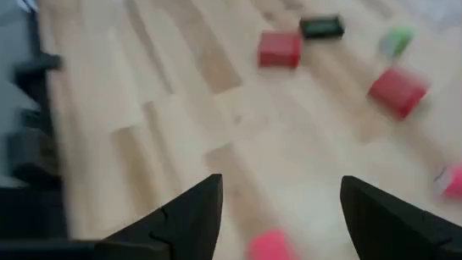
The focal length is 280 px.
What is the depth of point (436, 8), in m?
0.458
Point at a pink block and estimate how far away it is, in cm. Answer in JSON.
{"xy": [270, 253], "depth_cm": 22.8}
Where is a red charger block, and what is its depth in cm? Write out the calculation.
Position in the image: (280, 45)
Opposite edges: (258, 48), (301, 50)
Span in pixels = √((301 - 258)² + (50 - 48)²) = 43 px
Physical span ≈ 5.7 cm
Distance = focal length · physical span / span in pixels = 280 · 5.7 / 43 = 37.1 cm
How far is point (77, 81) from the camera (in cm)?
36.7
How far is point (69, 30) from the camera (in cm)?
42.1
